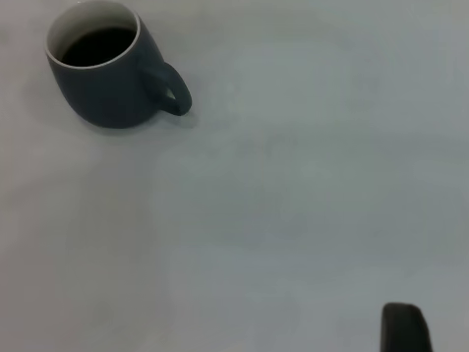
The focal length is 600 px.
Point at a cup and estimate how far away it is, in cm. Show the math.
Pixel: (115, 80)
Edge pixels: (67, 102), (153, 42)
Span in the image = sqrt((153 - 67)**2 + (102 - 42)**2) = 105 px
Physical span ~ 9.2 cm
Distance = focal length * physical span / span in the image = 600 * 9.2 / 105 = 52.6 cm
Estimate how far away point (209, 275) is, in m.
0.492
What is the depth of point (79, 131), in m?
0.561
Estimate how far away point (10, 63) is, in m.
0.601
